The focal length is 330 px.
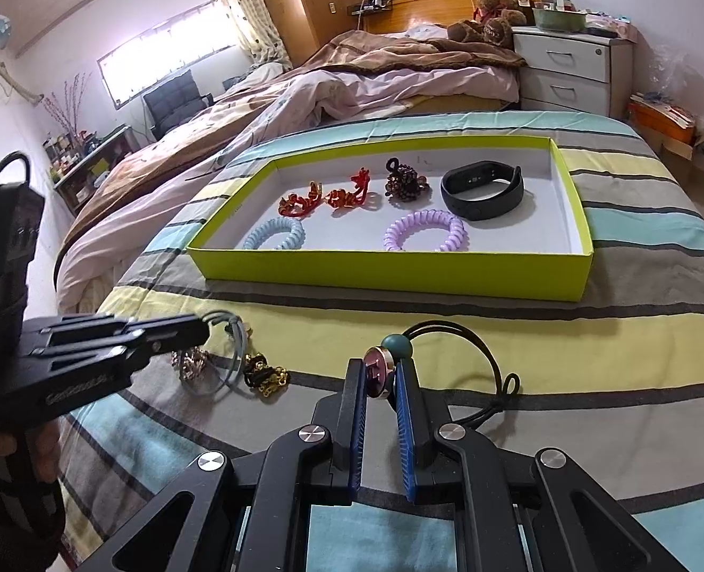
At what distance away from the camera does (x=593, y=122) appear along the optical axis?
0.277 metres

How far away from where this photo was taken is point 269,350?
19.0 cm

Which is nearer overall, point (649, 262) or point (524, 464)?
point (524, 464)

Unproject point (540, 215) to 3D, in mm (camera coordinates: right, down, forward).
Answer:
(131, -50, 198)

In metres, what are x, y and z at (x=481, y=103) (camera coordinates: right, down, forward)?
(0.451, -0.658, 0.972)

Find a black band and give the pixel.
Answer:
[483, 190]

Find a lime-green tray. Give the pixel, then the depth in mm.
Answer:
[391, 279], 182 mm

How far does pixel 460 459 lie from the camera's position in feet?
0.223

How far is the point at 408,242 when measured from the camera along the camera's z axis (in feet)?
0.705

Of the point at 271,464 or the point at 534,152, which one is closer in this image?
the point at 271,464

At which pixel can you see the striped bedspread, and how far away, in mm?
(618,334), 125 mm

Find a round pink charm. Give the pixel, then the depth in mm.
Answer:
(376,373), 121 mm

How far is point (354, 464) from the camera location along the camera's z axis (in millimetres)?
71

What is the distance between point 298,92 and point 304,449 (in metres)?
0.841

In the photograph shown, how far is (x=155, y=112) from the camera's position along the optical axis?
203.4 centimetres

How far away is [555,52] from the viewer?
75.7 cm

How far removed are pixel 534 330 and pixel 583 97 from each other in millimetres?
1193

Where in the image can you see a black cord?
(478, 356)

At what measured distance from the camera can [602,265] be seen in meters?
0.154

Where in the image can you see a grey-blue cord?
(237, 357)

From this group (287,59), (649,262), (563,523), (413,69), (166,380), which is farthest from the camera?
(287,59)

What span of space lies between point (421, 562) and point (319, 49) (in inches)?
101.09

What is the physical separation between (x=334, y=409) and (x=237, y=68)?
3159 millimetres
